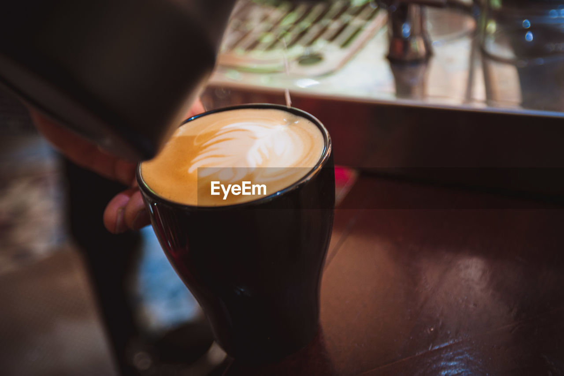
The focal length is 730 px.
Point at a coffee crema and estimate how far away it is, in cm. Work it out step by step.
Pixel: (234, 156)
Endpoints: (142, 176), (322, 135)
Apparent size = √((322 - 142)² + (176 - 135)²) = 185 px
True size ≈ 8.7 cm
Depth = focal length × true size / apparent size = 730 × 8.7 / 185 = 34.3 cm
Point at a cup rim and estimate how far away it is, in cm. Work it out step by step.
Pixel: (261, 200)
Endpoints: (144, 193), (328, 135)
Apparent size = √((328 - 144)² + (193 - 135)²) = 193 px
True size ≈ 8.4 cm
Depth = focal length × true size / apparent size = 730 × 8.4 / 193 = 31.8 cm
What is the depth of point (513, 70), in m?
0.509
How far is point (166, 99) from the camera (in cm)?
26.6
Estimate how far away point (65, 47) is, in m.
0.246
